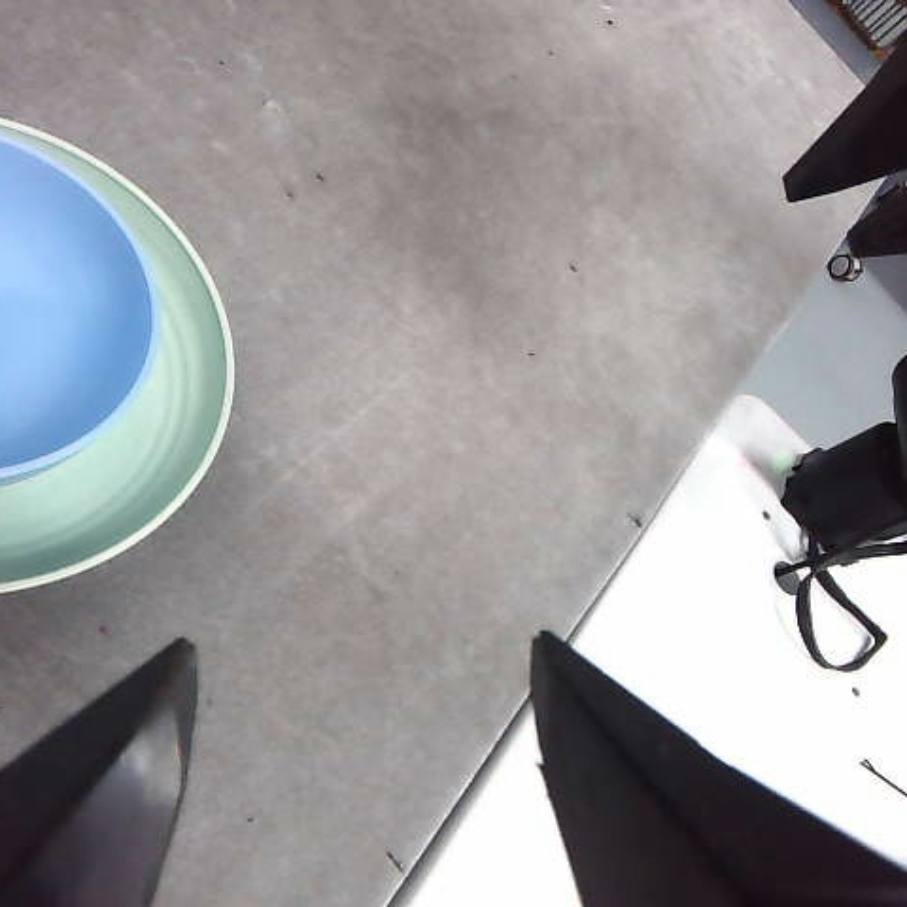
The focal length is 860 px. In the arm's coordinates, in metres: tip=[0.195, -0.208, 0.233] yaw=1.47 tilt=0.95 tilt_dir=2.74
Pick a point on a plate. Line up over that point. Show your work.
Plate: at (172, 435)
Where the gripper would land: (133, 835)
Offset right in the image ≈ -0.011 m, ignoring height (the point only appears right of the landing spot because of the viewpoint)
Offset up in the image ≈ 0.133 m
Image right, in the arm's axes = (cos(yaw), sin(yaw)) = (cos(1.47), sin(1.47)) = (0.101, 0.995)
Image up, in the arm's axes = (-sin(yaw), cos(yaw)) = (-0.995, 0.101)
Move = offset right * image right + offset up * image up = -0.011 * (0.101, 0.995) + 0.133 * (-0.995, 0.101) = (-0.133, 0.002) m
New position = tip + move = (0.195, -0.208) + (-0.133, 0.002) = (0.062, -0.206) m
Distance to move = sqrt((-0.133)^2 + 0.002^2) = 0.133 m
Lined up before moving (within 0.02 m)? 0.133 >= 0.02, so no
